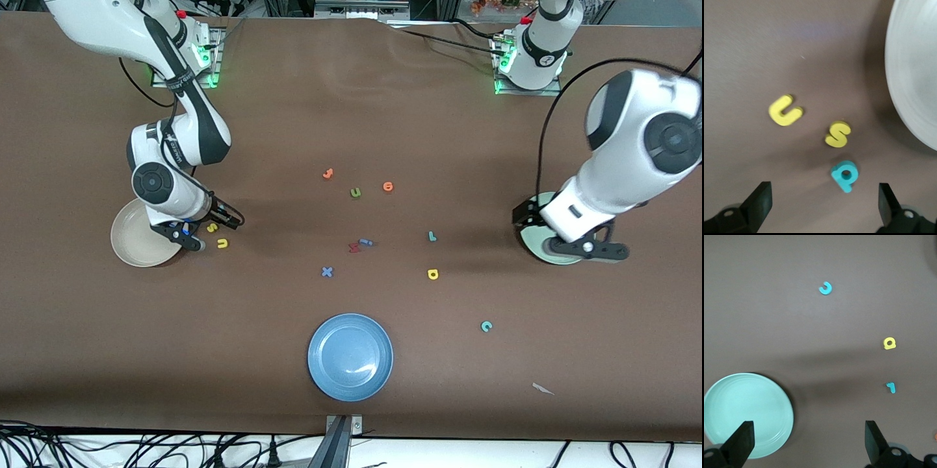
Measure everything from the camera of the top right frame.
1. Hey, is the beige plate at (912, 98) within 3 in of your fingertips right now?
no
